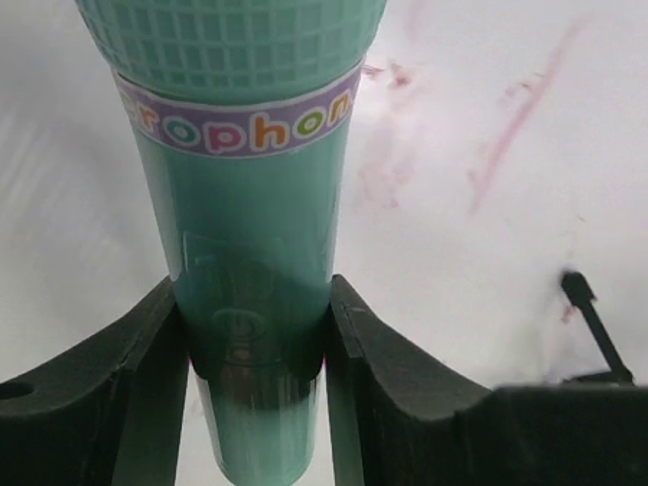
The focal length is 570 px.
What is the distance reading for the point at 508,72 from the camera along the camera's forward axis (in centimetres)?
27.5

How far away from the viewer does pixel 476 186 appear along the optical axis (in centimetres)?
30.0

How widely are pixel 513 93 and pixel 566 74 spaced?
35mm

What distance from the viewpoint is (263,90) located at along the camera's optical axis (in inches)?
2.56

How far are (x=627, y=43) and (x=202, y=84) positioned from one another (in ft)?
1.023

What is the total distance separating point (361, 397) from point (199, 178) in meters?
0.037

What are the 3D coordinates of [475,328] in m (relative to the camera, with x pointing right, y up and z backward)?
(0.091, -0.051, -0.353)

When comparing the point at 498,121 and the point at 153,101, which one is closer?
the point at 153,101

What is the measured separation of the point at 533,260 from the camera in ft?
1.151

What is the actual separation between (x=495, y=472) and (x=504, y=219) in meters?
0.297

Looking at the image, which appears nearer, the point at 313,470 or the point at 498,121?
the point at 498,121

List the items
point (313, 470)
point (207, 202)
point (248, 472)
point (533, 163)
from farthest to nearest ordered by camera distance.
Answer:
point (313, 470), point (533, 163), point (248, 472), point (207, 202)

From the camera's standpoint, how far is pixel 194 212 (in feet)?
0.277

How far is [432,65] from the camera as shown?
0.827 feet

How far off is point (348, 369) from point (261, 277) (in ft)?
0.070

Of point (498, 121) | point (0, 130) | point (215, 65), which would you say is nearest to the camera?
point (215, 65)

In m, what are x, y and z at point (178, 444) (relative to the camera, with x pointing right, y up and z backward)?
(-0.031, -0.042, -0.119)

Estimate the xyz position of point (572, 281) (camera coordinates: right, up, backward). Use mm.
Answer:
(155, -24, -367)

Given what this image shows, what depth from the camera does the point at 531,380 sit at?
41.1 cm

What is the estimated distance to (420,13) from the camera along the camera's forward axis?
23.7cm

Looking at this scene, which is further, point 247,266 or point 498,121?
point 498,121

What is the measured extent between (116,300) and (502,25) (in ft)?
0.695

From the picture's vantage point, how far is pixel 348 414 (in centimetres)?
9.0
